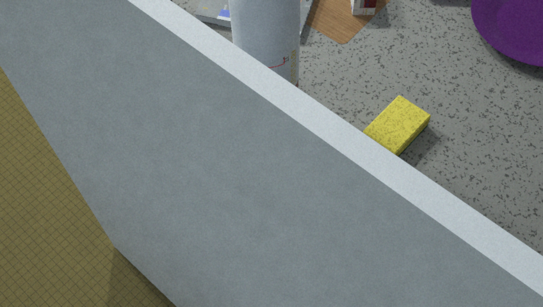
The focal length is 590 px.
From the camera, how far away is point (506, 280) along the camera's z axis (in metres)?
0.319

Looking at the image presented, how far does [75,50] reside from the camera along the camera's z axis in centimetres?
60.8

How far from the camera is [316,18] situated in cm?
100.0

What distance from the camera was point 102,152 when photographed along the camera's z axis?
868 mm

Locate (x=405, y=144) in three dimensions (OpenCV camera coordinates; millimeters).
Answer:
(190, -13, 836)

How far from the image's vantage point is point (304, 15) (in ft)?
3.224

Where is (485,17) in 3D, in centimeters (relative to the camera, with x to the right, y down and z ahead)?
(35.2, -22.4, 97.6)

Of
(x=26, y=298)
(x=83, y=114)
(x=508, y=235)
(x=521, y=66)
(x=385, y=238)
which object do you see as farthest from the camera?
(x=26, y=298)

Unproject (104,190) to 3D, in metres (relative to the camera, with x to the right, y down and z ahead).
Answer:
(-0.309, 0.068, 1.093)

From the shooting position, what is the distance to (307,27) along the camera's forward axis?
39.00 inches

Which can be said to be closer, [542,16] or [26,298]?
[542,16]

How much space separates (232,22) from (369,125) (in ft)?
0.838

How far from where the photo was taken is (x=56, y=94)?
2.698ft

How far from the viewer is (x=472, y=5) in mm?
980

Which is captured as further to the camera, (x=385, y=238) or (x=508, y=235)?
(x=385, y=238)

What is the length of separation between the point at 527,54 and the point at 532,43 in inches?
1.30

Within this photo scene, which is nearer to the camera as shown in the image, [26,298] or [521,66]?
[521,66]

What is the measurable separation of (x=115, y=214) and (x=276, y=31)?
64.5 cm

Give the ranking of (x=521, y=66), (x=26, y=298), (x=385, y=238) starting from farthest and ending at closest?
(x=26, y=298) > (x=521, y=66) > (x=385, y=238)

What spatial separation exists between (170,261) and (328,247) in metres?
0.678

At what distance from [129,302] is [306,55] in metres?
0.913

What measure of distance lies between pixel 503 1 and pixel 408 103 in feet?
0.981

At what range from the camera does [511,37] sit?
962mm
